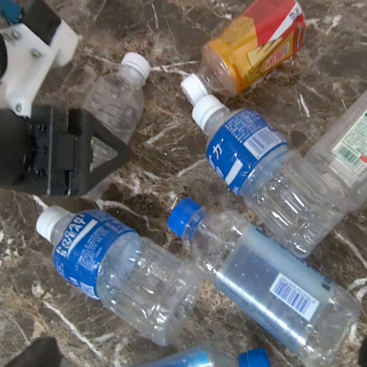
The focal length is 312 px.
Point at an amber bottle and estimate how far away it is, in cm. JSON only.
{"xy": [251, 44], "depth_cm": 29.7}
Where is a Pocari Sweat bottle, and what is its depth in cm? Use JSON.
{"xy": [121, 271], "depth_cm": 25.1}
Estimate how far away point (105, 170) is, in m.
0.287
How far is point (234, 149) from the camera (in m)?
0.261
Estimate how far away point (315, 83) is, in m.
0.333
